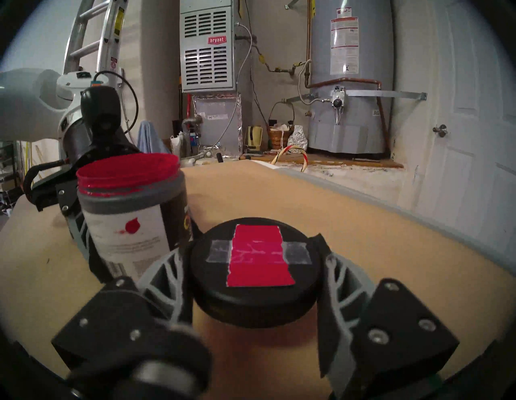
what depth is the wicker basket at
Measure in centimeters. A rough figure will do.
154 cm.

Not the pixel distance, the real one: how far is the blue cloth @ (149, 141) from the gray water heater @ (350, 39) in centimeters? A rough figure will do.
141 cm.

